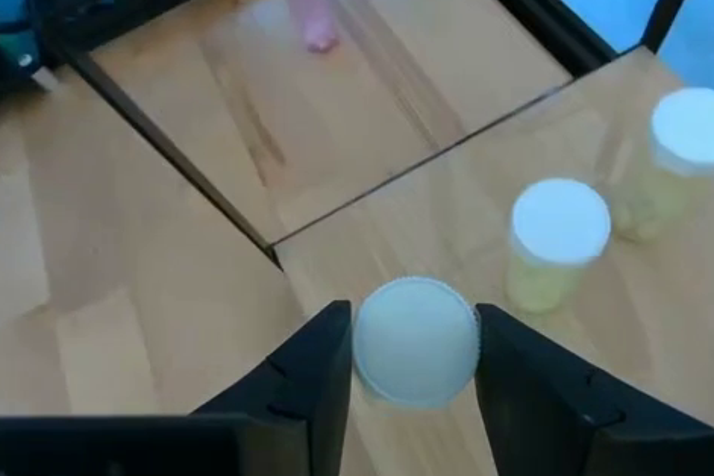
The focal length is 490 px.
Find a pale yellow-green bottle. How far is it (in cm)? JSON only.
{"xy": [558, 217], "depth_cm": 13.6}
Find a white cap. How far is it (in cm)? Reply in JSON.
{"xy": [417, 328], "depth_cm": 10.1}
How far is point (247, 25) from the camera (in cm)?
35.8
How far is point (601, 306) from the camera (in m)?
0.18
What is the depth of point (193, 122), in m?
0.33
